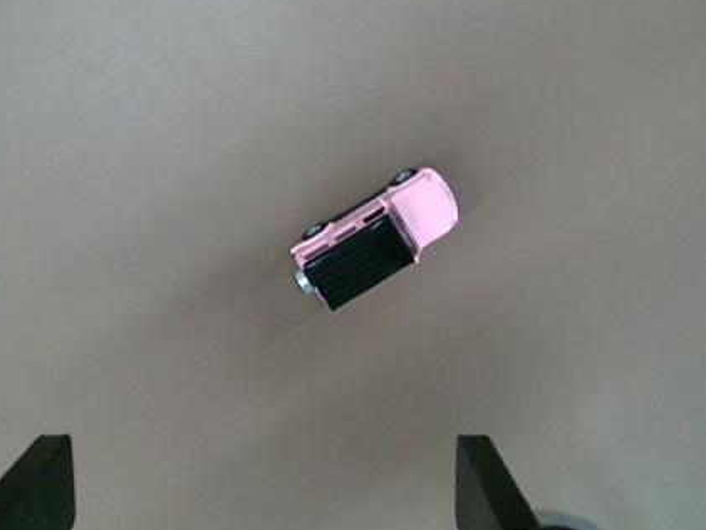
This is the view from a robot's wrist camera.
> What distance along the pointing axis separates the jaws from the jeep at (373,240)?
About 29.7 centimeters.
> To center the jeep at (373,240) on the gripper's axis, what sideways and vertical motion is required?
5.6 centimeters right, 0.8 centimeters up.
